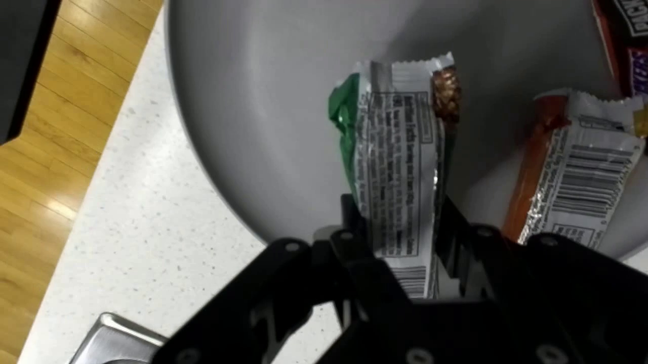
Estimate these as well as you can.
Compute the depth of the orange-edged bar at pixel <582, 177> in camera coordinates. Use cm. About 16.2cm.
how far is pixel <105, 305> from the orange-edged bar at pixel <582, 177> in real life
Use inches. About 12.6in.
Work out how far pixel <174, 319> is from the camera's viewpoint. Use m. Maybe 0.282m.
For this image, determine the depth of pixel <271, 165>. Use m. I'd estimate 0.203m.
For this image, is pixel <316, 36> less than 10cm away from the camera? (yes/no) no
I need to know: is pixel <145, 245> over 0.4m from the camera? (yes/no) no
